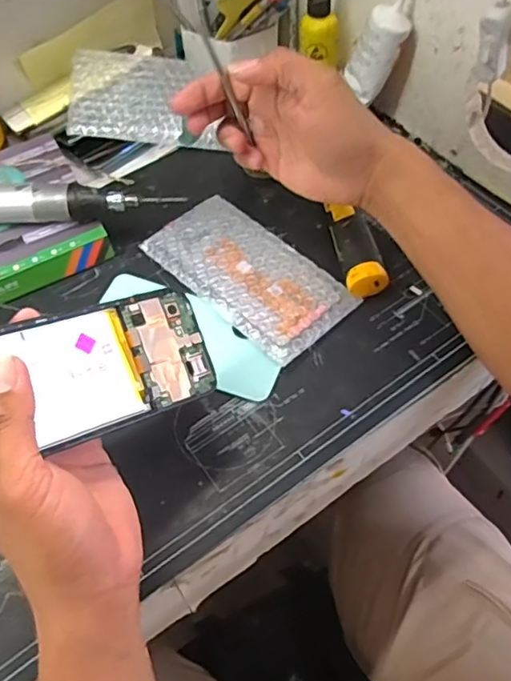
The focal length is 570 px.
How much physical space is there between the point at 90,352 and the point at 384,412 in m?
0.216

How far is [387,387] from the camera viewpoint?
42.4 cm

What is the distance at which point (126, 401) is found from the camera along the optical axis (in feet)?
1.061

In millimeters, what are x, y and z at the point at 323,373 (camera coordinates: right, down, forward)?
(51, 25, 431)

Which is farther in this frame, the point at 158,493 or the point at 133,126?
the point at 133,126

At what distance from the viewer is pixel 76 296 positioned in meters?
0.475

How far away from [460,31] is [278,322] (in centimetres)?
27.4

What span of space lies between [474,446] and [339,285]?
82.8 centimetres

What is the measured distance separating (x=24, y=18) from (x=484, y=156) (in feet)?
1.455

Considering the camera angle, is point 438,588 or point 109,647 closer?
point 109,647

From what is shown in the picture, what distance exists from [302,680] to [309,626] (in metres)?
0.055

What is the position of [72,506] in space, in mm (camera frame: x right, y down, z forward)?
(-87, 79, 267)

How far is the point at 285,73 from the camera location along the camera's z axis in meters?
0.366

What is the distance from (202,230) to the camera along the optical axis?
1.628 ft

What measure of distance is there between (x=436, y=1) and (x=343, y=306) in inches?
10.11

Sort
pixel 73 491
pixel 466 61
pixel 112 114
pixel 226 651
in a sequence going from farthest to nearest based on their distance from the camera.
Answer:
pixel 226 651, pixel 112 114, pixel 466 61, pixel 73 491

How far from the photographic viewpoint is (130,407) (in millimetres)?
324

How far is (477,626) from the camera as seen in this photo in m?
0.502

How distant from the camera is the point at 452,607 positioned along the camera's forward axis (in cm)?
51.9

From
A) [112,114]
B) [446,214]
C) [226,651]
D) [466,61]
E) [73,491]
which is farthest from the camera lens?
[226,651]

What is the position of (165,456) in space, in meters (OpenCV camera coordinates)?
(-0.064, 0.082, 0.400)

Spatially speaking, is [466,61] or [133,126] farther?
[133,126]

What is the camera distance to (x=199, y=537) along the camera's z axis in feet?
1.208
